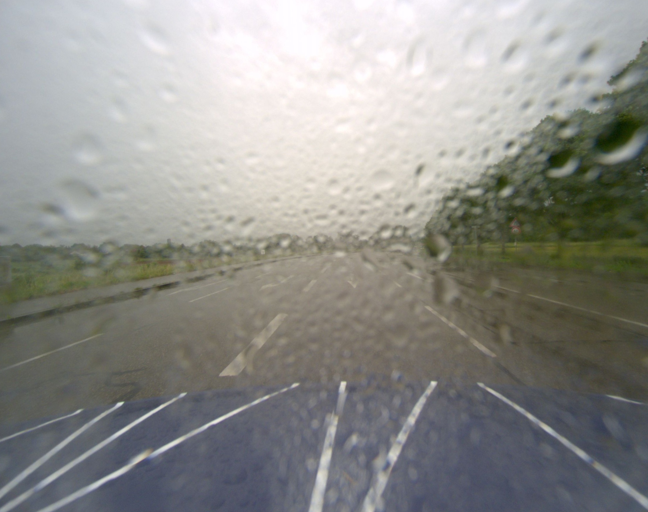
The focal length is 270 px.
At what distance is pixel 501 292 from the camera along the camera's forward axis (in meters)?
8.38

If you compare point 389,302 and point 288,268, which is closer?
point 389,302

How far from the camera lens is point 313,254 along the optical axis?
48.8m

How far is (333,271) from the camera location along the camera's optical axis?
16823 mm

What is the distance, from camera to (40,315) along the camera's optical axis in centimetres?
779

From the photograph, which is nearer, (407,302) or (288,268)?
(407,302)

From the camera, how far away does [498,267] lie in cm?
1989

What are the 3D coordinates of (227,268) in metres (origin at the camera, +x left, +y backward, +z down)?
(7.31, -21.23, 0.93)

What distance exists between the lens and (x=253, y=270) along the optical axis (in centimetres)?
2011

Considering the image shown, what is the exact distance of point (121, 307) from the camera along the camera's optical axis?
351 inches

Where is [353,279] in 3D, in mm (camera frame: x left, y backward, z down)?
(-1475, -12993, 1133)

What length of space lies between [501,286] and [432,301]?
4177 mm

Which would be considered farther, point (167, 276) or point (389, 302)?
point (167, 276)

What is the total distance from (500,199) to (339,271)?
1751 cm

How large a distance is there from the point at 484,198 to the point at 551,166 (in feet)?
32.8

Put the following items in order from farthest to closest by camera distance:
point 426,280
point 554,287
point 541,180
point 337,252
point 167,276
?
point 337,252 → point 541,180 → point 167,276 → point 426,280 → point 554,287

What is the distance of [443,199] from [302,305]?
49.7 m

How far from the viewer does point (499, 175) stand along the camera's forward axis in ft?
77.1

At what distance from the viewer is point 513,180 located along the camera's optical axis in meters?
21.4

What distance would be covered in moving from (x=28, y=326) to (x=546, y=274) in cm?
2200

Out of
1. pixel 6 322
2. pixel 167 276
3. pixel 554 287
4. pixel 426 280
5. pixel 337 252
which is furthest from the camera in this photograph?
pixel 337 252

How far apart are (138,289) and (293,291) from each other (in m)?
6.29

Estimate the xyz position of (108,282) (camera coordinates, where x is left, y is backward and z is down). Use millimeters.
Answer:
(9372, -12565, 1138)
